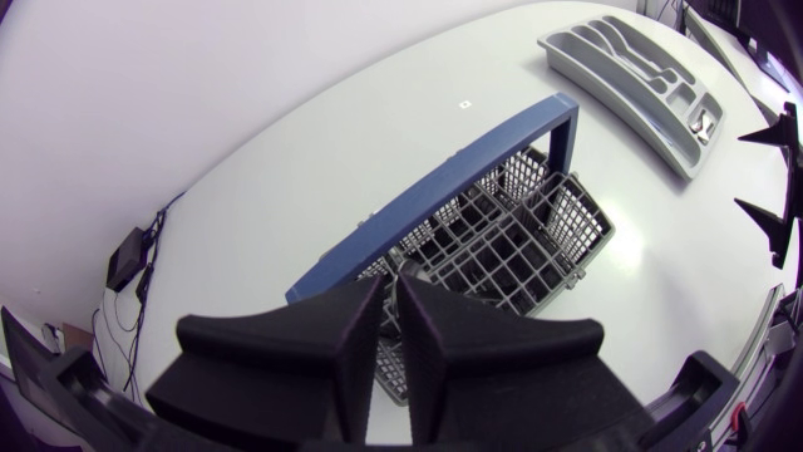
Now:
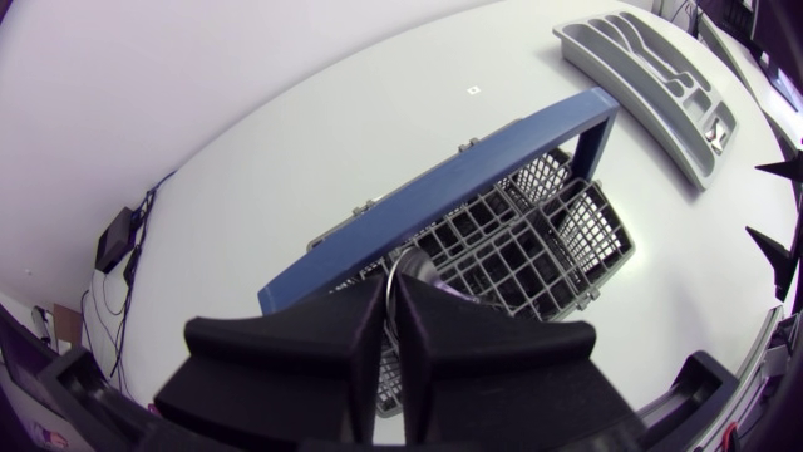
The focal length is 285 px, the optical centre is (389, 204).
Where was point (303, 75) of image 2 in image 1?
[304, 98]
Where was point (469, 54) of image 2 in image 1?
[460, 70]
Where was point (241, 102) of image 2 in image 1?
[246, 125]
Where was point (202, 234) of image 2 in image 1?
[214, 250]
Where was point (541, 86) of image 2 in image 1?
[527, 95]
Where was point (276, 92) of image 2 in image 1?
[279, 114]
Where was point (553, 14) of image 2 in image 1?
[539, 24]
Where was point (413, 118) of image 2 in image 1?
[409, 134]
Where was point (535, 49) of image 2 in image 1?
[522, 61]
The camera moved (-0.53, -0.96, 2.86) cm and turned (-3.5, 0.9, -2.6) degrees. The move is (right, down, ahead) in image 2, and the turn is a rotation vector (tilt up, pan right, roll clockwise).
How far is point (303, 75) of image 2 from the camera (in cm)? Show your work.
Same point in image 1: (304, 98)
Lens distortion: too large to triangulate
Depth by eye ≈ 57.0 cm
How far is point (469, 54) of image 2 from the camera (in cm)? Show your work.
Same point in image 1: (460, 70)
Lens distortion: too large to triangulate
Depth by eye ≈ 45.6 cm
